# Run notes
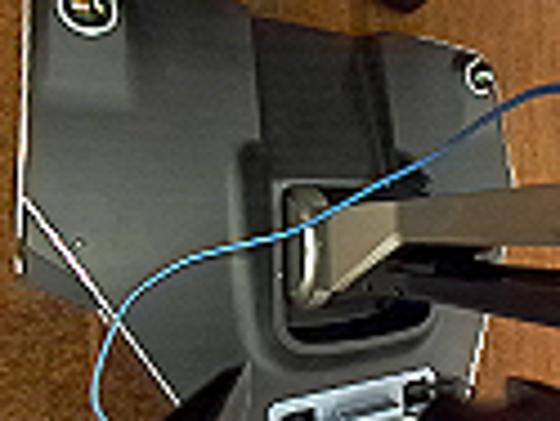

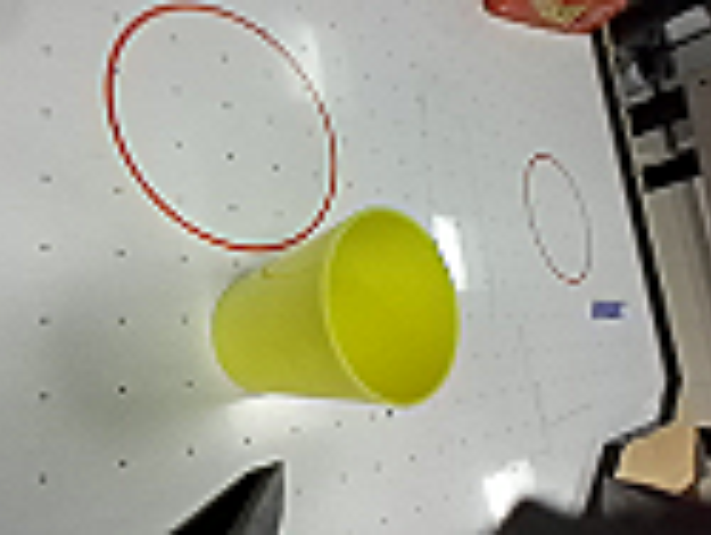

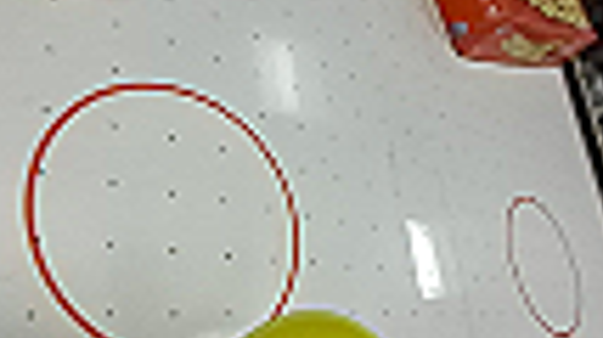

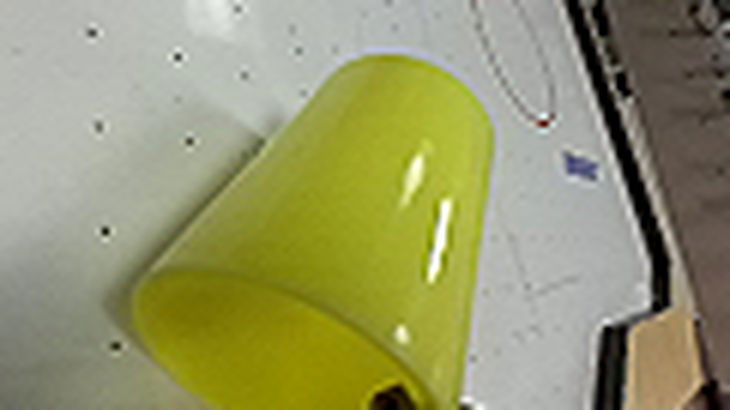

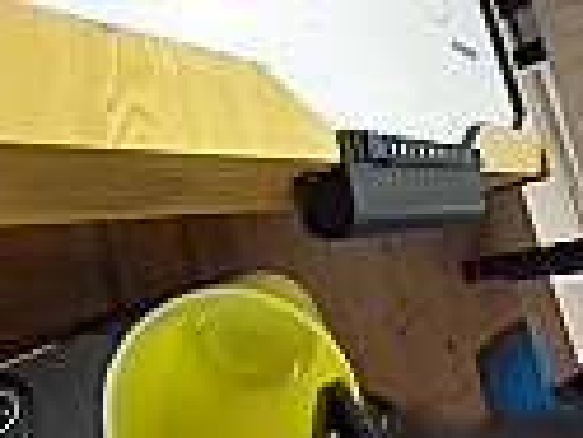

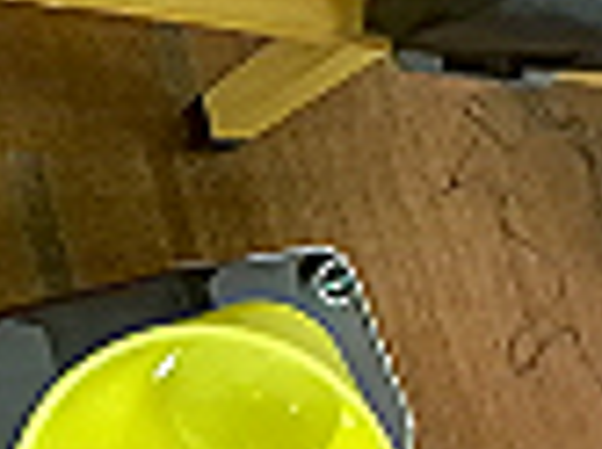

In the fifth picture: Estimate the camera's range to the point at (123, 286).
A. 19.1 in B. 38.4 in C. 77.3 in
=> B
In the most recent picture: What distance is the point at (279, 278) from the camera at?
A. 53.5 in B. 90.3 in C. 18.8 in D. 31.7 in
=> D
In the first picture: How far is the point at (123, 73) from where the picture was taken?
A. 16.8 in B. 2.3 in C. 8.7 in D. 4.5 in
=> A
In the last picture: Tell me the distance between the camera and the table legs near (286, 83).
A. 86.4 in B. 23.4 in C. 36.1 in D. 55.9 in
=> C
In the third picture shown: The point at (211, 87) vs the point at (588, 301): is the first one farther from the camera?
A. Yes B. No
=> B
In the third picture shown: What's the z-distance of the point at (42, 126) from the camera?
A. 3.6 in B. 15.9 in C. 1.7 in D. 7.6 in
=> D
